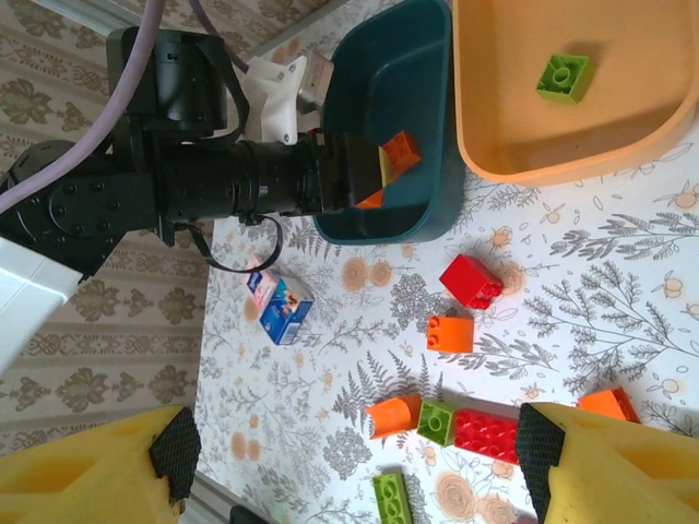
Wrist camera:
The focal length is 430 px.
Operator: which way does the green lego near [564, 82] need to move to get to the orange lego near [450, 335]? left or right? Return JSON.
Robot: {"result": "left"}
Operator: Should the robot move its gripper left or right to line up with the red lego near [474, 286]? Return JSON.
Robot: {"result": "right"}
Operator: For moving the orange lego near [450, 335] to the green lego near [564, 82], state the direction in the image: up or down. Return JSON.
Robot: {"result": "up"}
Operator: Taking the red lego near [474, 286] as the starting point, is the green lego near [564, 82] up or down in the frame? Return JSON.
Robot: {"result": "up"}
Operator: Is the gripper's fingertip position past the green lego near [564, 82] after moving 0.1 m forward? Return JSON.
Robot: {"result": false}
